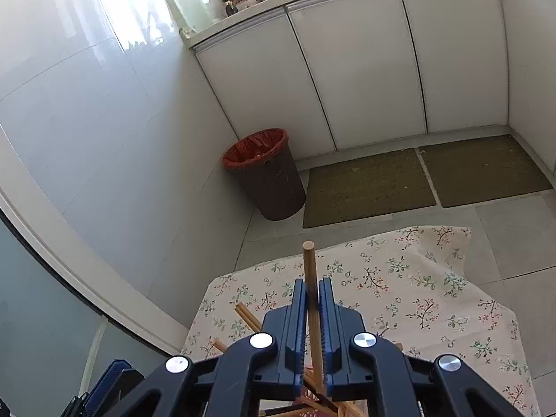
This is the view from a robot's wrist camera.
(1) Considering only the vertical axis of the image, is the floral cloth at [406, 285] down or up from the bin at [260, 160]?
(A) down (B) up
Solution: (A)
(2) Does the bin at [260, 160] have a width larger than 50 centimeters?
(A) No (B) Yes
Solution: (A)
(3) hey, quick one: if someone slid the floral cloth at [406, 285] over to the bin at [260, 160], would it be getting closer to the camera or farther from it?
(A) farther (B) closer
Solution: (A)
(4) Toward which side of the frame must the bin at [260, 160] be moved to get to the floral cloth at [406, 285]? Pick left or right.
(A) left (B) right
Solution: (B)
